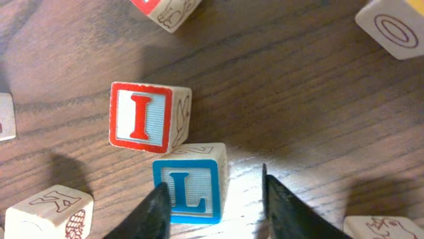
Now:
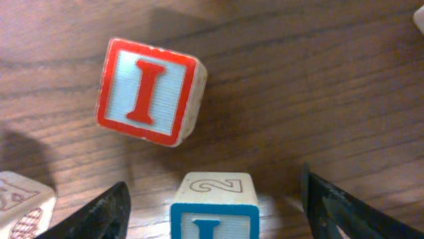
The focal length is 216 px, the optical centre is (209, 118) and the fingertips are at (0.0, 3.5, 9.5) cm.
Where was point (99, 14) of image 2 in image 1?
[104, 57]
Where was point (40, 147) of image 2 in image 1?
[77, 164]
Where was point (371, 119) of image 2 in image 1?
[332, 110]
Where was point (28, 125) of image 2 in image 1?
[67, 148]
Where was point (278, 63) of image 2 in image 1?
[247, 74]
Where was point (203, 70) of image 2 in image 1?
[184, 92]
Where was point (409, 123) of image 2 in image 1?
[366, 110]
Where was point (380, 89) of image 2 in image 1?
[337, 84]
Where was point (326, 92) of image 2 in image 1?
[291, 92]
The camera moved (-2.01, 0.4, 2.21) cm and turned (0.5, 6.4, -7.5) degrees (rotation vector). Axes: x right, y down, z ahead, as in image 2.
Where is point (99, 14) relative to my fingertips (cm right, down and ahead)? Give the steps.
In image 1: (104, 57)
Lens distortion: small
With the camera's turn undone = (104, 57) rotated by (-0.5, -6.4, 7.5) degrees = (82, 40)
Shift in y = 40 - 14 = 26 px
Pixels from centre = 40 - 118 = -78 px
Depth = (focal length * move down - pixels from centre * move ahead) / shift = (216 * 0.4 - (-78) * 2.21) / 26 = (86.4 - (-172.38)) / 26 = 258.78 / 26 = 10.0 cm
Right of the camera: about -5.2 cm
Down from the camera: about -4.8 cm
Offset = (right, down, depth) - fingertips = (-5.2, -4.8, 10.0) - (0.0, 3.5, 9.5) = (-5.2, -8.3, 0.5) cm
Is that point where the fingertips would close? no
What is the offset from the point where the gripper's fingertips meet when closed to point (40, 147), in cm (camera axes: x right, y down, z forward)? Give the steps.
In image 1: (77, 164)
Lens distortion: small
With the camera's turn undone = (77, 164) rotated by (-0.5, -6.4, 7.5) degrees = (35, 149)
Shift in x = 35 - 40 = -5 px, too small to triangulate
Depth: about 10.7 cm
Right of the camera = (x - centre x) * depth / focal length = (40 - 209) * 10.7 / 216 = -8.4 cm
Down from the camera = (y - centre y) * depth / focal length = (147 - 118) * 10.7 / 216 = 1.4 cm
Offset = (right, down, depth) - fingertips = (-8.4, 1.4, 10.7) - (0.0, 3.5, 9.5) = (-8.4, -2.1, 1.2) cm
Is that point where the fingertips would close? no
